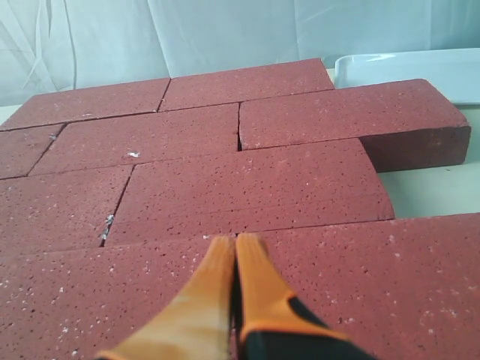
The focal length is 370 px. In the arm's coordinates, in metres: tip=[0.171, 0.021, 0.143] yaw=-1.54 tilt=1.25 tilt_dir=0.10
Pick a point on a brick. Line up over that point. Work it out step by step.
Brick: pixel (409, 127)
Going straight down, the gripper lands: below the picture
Offset right in the picture ≈ 0.156 m
Offset up in the picture ≈ 0.247 m
Picture right, in the arm's axes = (cos(yaw), sin(yaw)) = (cos(-1.54), sin(-1.54)) = (0.031, -1.000)
Picture up, in the arm's axes = (-sin(yaw), cos(yaw)) = (1.000, 0.031)
Move = offset right * picture right + offset up * picture up = 0.156 * (0.031, -1.000) + 0.247 * (1.000, 0.031) = (0.252, -0.148) m
New position = tip + move = (0.171, 0.021) + (0.252, -0.148) = (0.423, -0.127) m
Distance to move = sqrt(0.252^2 + (-0.148)^2) = 0.292 m
Lined up to begin with (within 0.02 m)? 0.292 >= 0.02, so no
